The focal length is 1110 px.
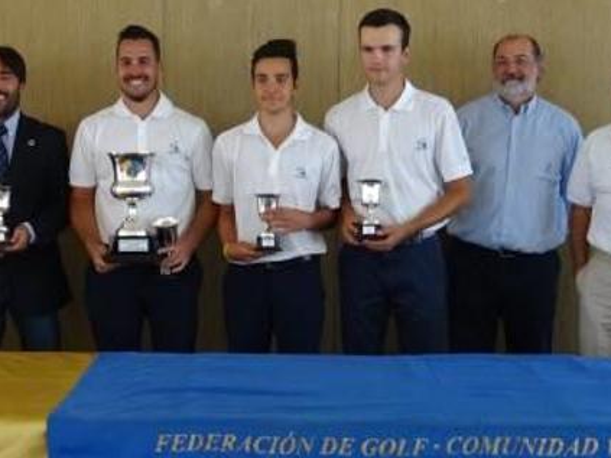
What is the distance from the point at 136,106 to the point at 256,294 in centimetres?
84

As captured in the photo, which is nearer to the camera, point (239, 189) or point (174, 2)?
point (239, 189)

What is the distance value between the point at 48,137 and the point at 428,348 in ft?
5.28

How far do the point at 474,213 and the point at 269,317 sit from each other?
0.90 metres

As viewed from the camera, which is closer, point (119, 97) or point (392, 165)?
point (392, 165)

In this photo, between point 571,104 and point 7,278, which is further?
point 571,104

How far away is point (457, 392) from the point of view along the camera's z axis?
8.16 feet

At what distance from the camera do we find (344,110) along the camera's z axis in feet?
13.4

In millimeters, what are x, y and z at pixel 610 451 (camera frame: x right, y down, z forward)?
(605, 443, 2251)

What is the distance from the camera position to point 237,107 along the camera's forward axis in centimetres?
484

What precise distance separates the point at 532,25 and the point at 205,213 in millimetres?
1737

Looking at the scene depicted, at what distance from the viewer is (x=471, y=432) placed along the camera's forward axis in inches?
88.9

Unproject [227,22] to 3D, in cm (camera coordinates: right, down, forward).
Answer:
(-34, -89, 477)

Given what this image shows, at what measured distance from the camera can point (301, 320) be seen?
155 inches

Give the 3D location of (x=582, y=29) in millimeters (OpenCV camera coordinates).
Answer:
(1185, -855, 4817)

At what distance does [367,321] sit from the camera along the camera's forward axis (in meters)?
3.94

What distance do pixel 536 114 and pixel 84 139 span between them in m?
1.72

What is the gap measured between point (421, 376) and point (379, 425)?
0.41 m

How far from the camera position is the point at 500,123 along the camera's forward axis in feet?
14.0

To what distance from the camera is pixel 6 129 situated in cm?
408

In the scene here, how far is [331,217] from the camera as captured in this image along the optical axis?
3940mm
